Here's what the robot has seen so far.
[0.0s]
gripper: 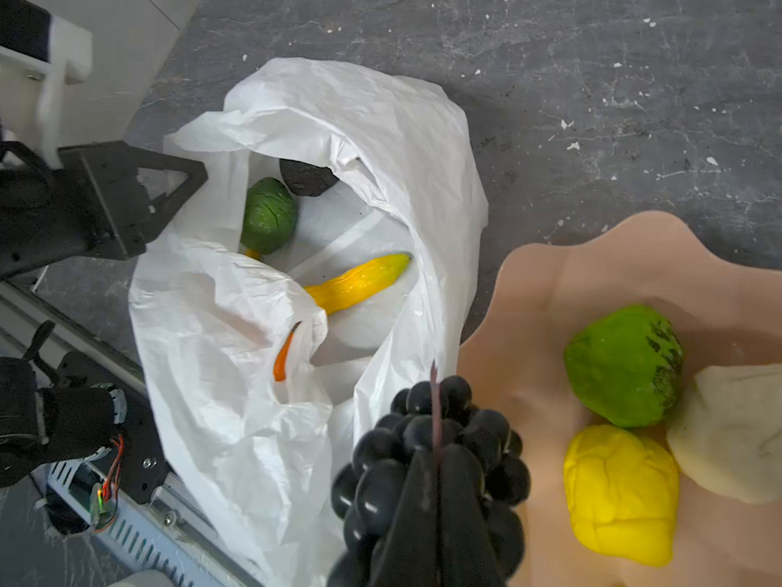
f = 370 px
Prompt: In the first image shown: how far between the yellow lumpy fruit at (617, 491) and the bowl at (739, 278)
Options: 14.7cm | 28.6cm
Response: 14.7cm

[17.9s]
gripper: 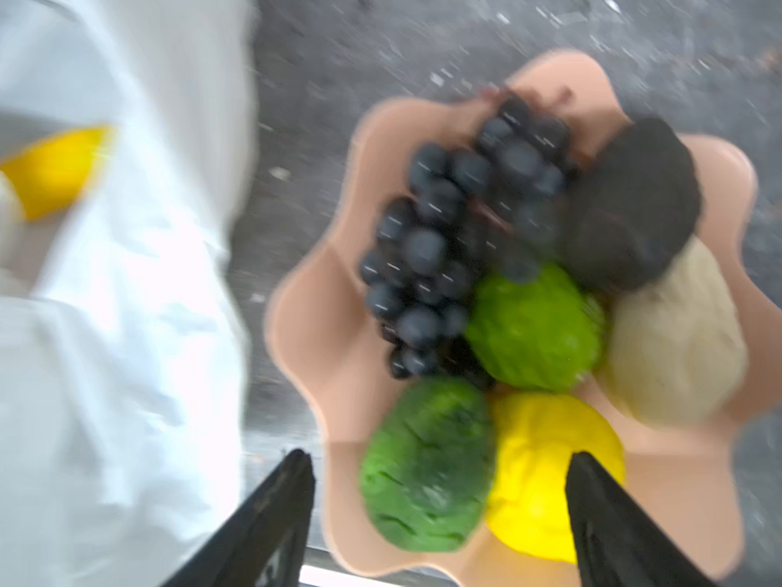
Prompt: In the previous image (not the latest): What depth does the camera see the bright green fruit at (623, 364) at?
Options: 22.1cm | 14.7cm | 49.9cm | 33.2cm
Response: 22.1cm

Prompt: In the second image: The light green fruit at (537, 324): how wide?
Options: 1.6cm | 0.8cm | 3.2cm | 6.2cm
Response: 6.2cm

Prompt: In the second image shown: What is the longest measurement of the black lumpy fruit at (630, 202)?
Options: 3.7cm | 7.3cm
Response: 7.3cm

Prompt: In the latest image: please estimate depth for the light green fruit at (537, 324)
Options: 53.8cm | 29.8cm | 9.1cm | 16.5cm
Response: 16.5cm

